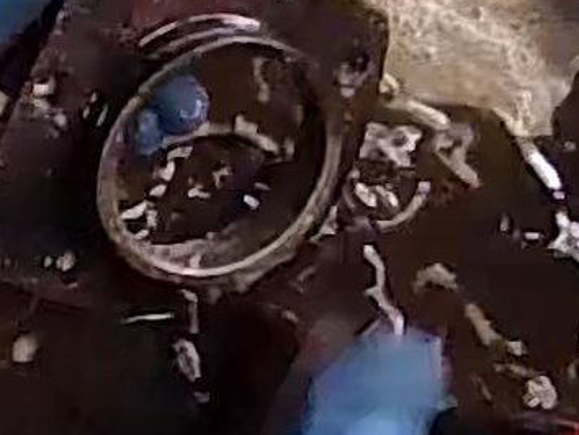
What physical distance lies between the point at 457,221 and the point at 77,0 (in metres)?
0.188

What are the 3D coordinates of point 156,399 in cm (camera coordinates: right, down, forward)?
(-5.1, 6.9, 43.4)

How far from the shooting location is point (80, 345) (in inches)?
17.16

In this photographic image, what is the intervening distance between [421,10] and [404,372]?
22.2cm

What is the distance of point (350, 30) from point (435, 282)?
0.358 feet

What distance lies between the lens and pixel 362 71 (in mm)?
439

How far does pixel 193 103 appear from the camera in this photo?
0.397 metres

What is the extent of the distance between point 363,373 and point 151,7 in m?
0.145

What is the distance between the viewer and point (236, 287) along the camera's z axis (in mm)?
458

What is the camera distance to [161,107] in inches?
15.59

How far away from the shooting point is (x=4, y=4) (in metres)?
0.342

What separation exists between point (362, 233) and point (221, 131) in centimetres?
7.3

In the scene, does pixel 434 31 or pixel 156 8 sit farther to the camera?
pixel 434 31

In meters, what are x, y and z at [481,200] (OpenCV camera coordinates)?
(0.080, -0.007, 0.479)

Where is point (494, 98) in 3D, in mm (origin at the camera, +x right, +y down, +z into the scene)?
(90, -52, 504)

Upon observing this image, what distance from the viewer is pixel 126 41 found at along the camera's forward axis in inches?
15.34

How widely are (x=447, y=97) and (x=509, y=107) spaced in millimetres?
28

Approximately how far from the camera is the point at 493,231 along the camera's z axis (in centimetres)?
47.4

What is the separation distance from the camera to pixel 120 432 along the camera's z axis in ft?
1.406
